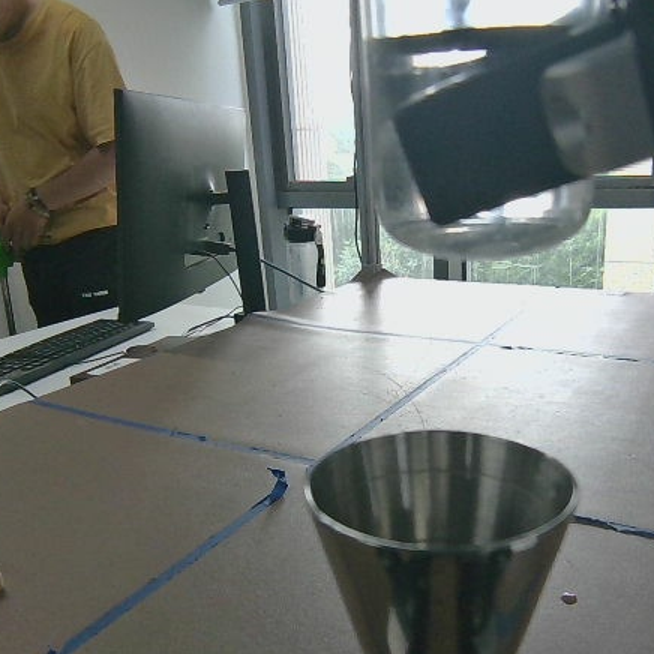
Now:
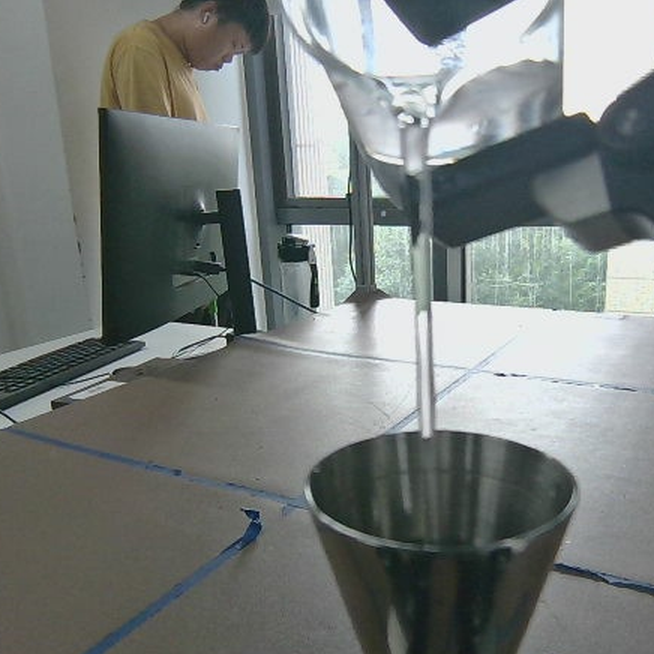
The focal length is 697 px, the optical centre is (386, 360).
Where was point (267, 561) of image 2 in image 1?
[295, 515]
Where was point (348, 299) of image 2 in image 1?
[354, 278]
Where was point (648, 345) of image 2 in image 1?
[649, 319]
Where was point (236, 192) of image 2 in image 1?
[244, 173]
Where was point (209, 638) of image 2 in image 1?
[246, 581]
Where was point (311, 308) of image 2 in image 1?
[317, 287]
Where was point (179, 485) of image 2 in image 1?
[204, 449]
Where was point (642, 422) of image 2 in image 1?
[645, 389]
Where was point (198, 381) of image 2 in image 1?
[214, 356]
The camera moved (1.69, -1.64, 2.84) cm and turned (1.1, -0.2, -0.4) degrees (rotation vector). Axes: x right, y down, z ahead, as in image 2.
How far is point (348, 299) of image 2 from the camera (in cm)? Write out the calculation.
Match in image 1: (354, 278)
Lens distortion: small
Without the rotation = (354, 278) rotated by (-1.1, 0.2, 0.4) degrees = (357, 291)
Shift in x = 357 − 348 = 9 px, too small to triangulate
Depth ≈ 138.5 cm
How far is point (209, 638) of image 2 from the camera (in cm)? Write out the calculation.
Match in image 1: (246, 581)
Lens distortion: small
Without the rotation = (246, 581) rotated by (-1.1, 0.2, 0.4) degrees = (246, 595)
Shift in y = 595 − 638 = -43 px
Pixels from centre = 595 − 360 = 235 px
Depth = (focal length × move down − pixels from centre × move ahead) ÷ shift = (697 × (-1.64) − 235 × 2.84) ÷ (-43) = (-1143.08 − 667.4) ÷ (-43) = -1810.48 ÷ (-43) = 42.1 cm
